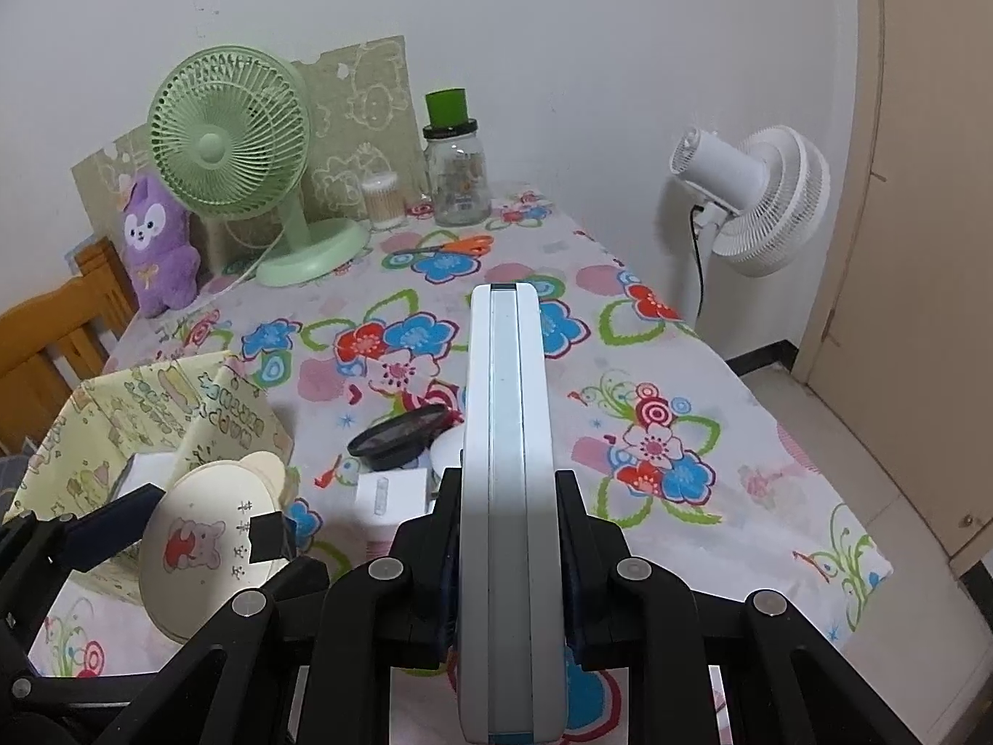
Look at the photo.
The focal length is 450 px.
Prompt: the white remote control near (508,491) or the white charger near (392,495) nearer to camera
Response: It's the white remote control.

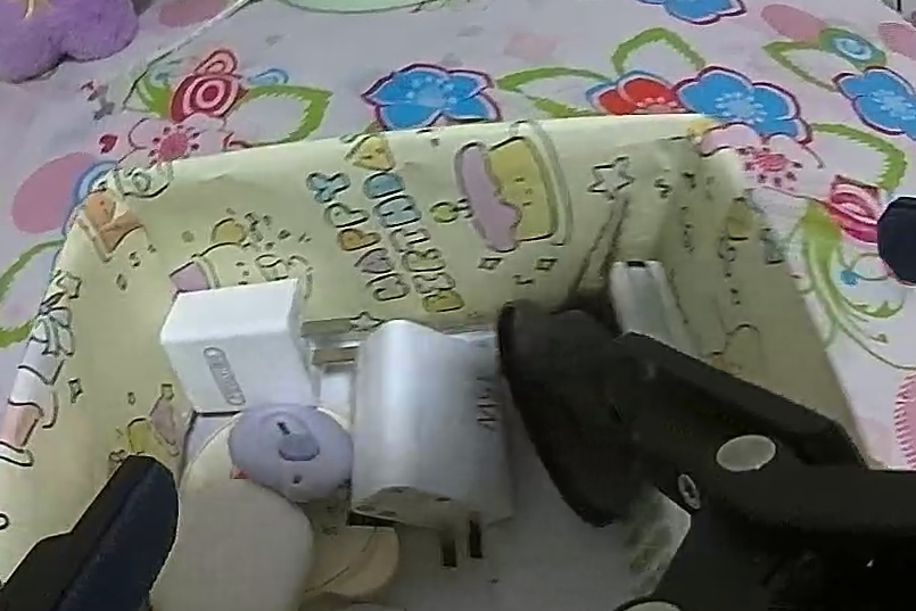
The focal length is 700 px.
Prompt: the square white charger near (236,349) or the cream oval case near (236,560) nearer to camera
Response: It's the cream oval case.

